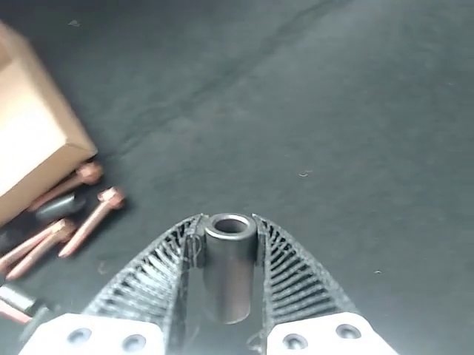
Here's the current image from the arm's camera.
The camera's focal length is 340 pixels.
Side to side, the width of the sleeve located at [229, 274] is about 1.9 centimeters.
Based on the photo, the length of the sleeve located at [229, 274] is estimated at 4.3 centimeters.
